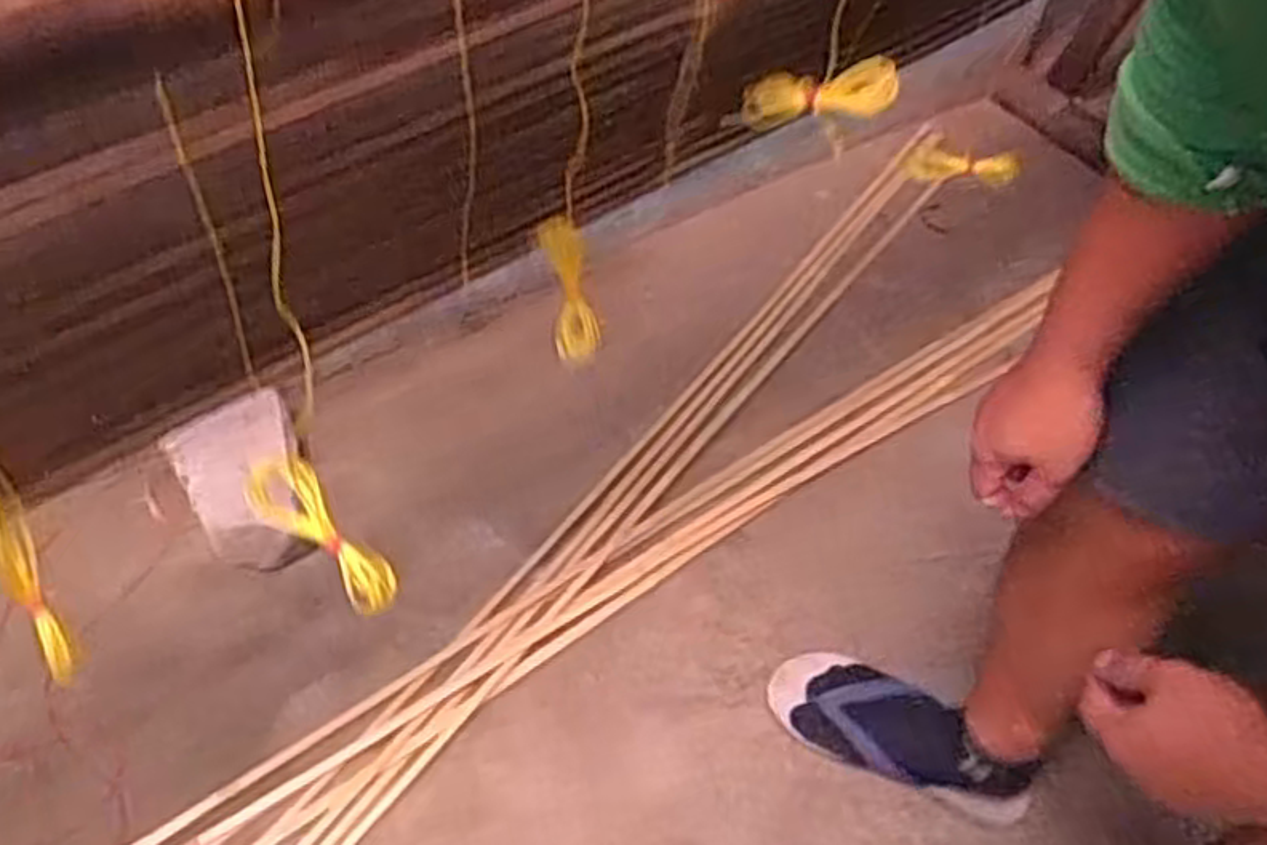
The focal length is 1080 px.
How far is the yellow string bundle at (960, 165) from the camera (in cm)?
82.4
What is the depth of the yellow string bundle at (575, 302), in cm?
70.5
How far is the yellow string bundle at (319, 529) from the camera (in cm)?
53.0
